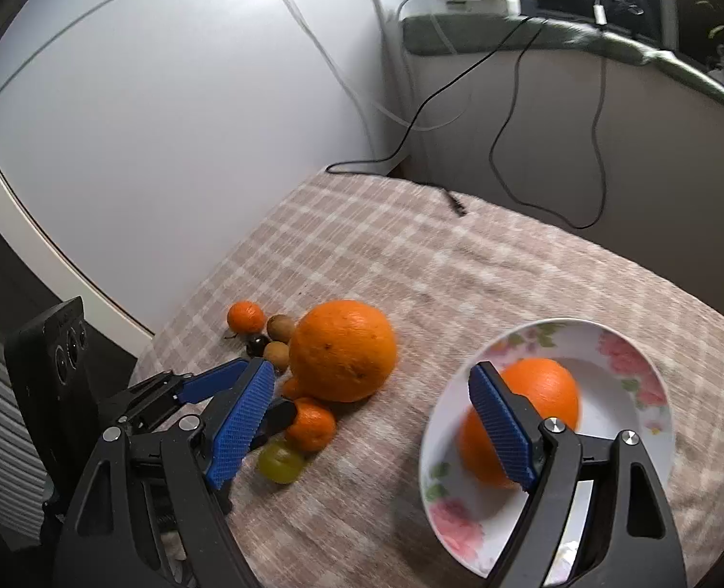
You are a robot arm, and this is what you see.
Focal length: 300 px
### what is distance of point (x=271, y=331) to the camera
about 24.8 cm

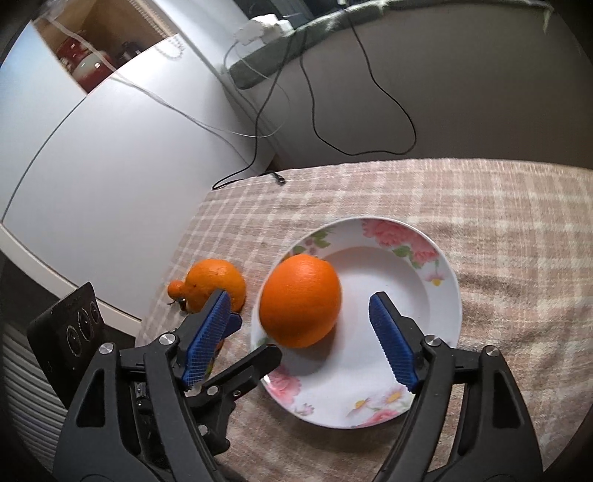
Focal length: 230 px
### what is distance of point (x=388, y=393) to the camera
about 12.0 cm

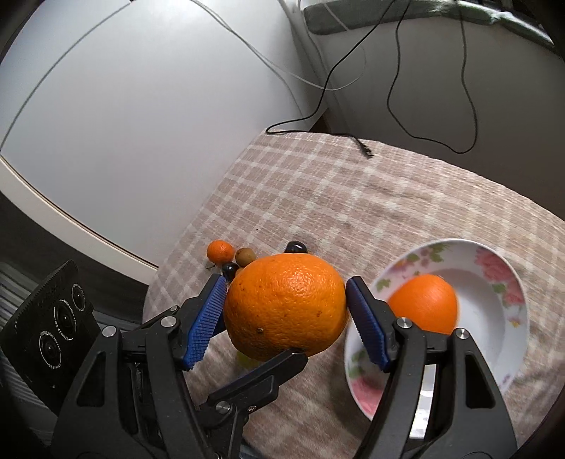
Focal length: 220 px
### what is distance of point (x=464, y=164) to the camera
about 41.1 cm

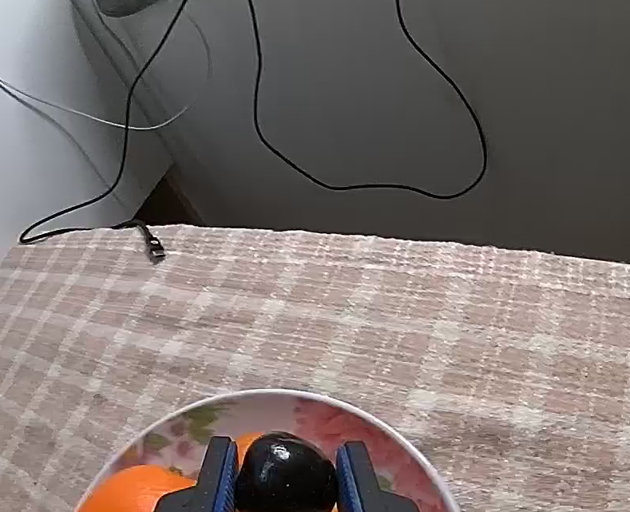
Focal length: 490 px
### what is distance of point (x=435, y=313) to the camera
about 23.7 cm

